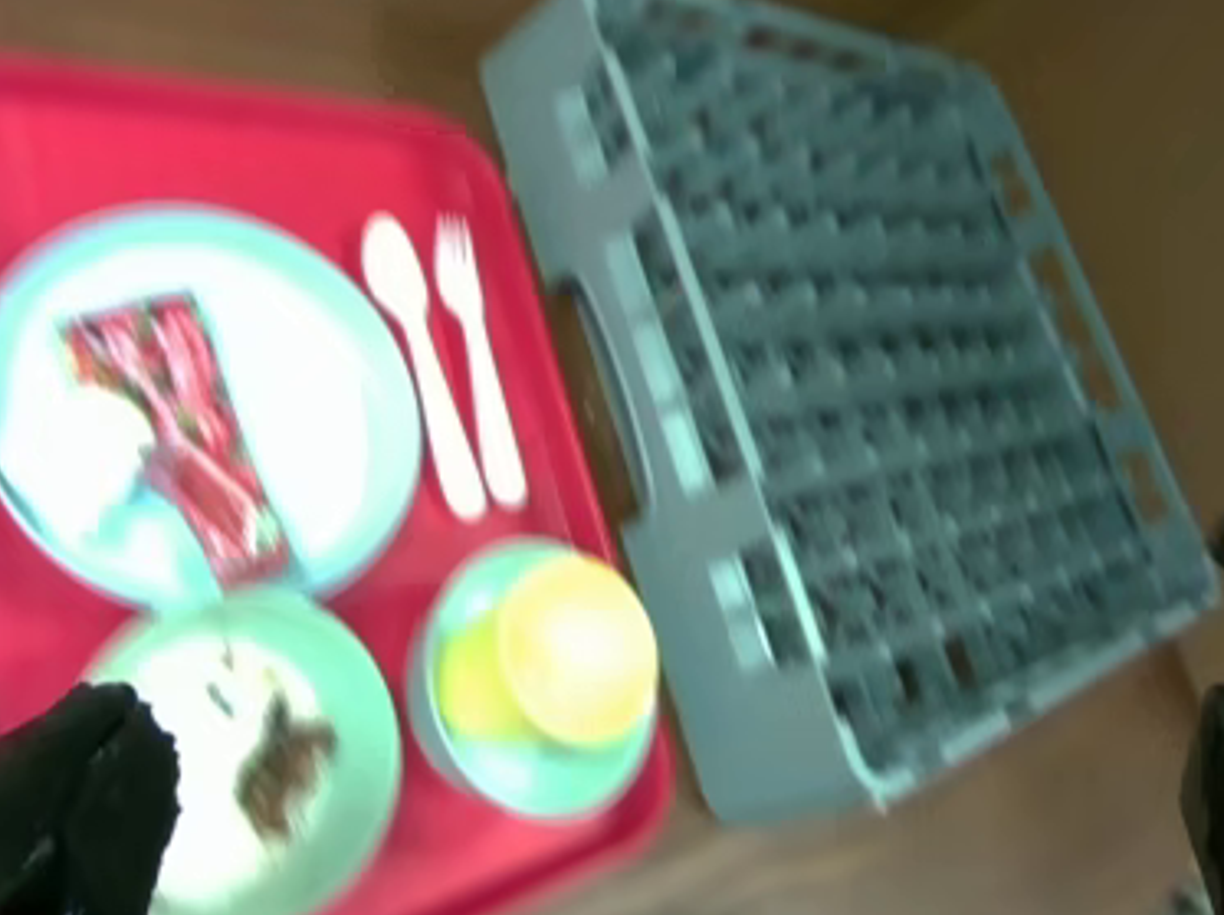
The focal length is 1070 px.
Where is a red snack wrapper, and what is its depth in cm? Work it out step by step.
Position in the image: (139, 345)
Opposite edges: (122, 305), (229, 584)
Span in pixels = √((229 − 122)² + (584 − 305)²) = 299 px
Actual span ≈ 12.7 cm
Depth = focal length × actual span / span in pixels = 1070 × 12.7 / 299 = 45.4 cm
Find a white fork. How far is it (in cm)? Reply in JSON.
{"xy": [454, 234], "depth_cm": 58.9}
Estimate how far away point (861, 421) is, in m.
0.675
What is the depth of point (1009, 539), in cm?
72.7
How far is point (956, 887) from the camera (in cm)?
65.1
